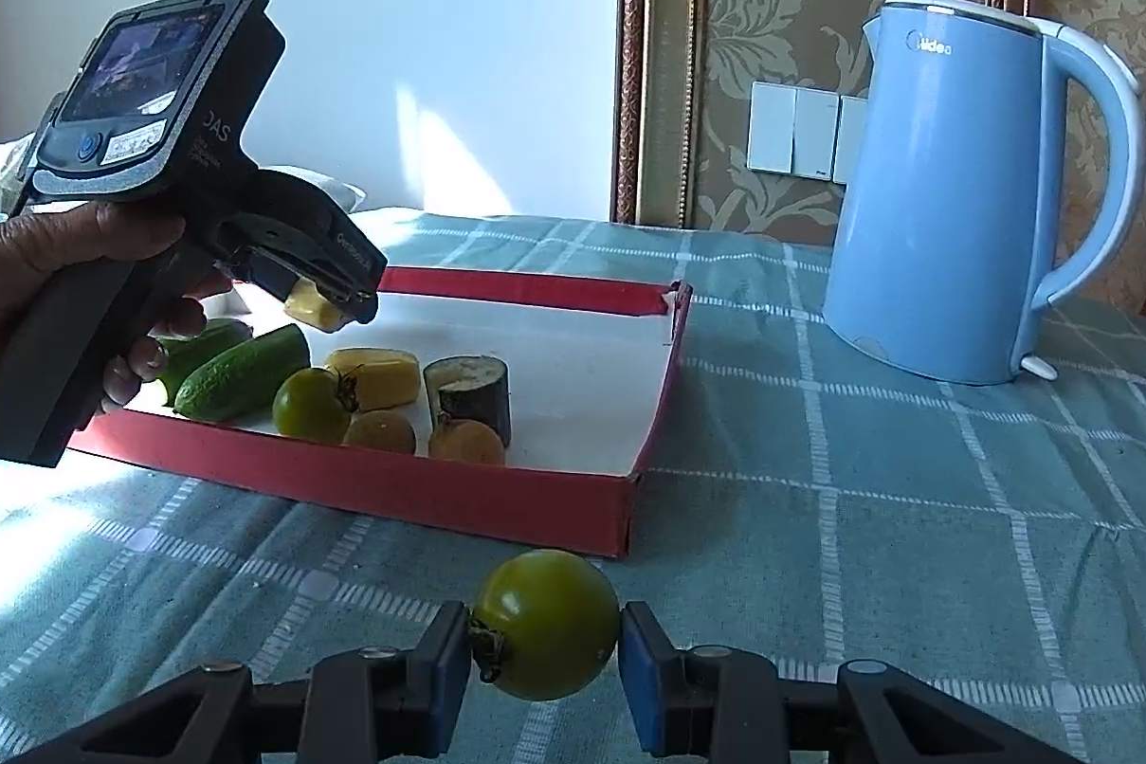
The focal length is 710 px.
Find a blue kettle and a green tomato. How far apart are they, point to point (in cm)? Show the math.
Blue kettle: pixel (941, 273), depth ≈ 36.3 cm
Green tomato: pixel (547, 611), depth ≈ 13.2 cm
Difference in the image plane ≈ 27.0 cm
Depth difference = 36.3 - 13.2 = 23.1 cm
Total distance = √(difference in the image plane² + depth difference²) = √(27.0² + 23.1²) = 35.5 cm
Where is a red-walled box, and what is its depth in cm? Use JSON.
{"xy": [589, 350], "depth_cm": 38.7}
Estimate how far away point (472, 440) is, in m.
0.271
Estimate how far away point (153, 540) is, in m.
0.257
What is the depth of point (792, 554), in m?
0.255
